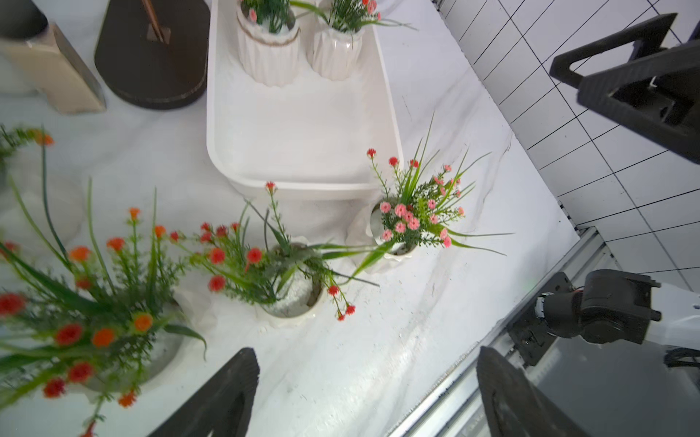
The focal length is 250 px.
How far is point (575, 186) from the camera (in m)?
0.585
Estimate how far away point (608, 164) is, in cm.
52.0
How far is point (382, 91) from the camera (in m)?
0.395
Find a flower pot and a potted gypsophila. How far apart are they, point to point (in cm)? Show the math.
Flower pot: at (268, 52), depth ≈ 35.3 cm
Potted gypsophila: at (98, 326), depth ≈ 14.2 cm
Gap across the image ≈ 28.5 cm
Depth gap = 35.3 - 14.2 = 21.1 cm
Distance = √(gap across the image² + depth gap²) = √(28.5² + 21.1²) = 35.5 cm
